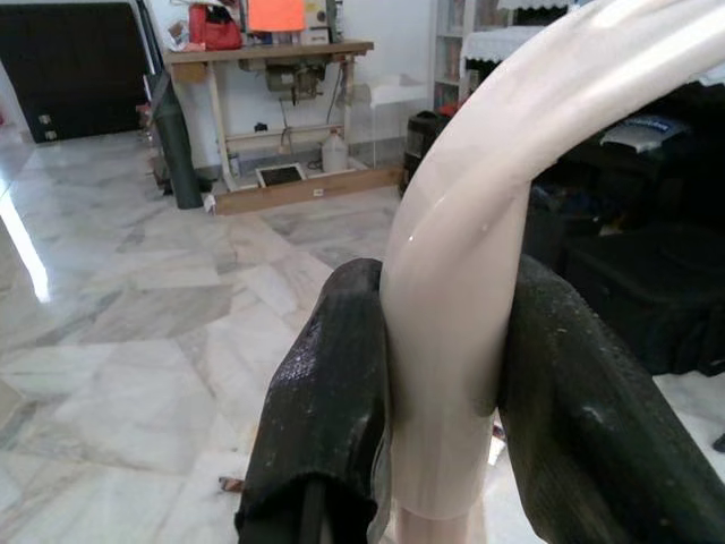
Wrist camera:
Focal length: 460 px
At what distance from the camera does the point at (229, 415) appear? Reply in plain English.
From where the picture was taken, the point at (229, 415) is about 1128 mm away.
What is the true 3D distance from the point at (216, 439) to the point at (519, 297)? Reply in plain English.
The distance from the point at (216, 439) to the point at (519, 297) is 1131 mm.
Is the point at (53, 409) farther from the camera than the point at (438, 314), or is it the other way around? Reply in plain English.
Comparing how far the point at (53, 409) and the point at (438, 314) are from the camera, the farther is the point at (53, 409).
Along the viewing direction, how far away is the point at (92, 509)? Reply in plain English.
The distance from the camera to the point at (92, 509) comes out to 926 mm.
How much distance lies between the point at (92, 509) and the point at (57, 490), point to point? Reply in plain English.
A string stretched from the point at (92, 509) to the point at (57, 490) would measure 105 mm.
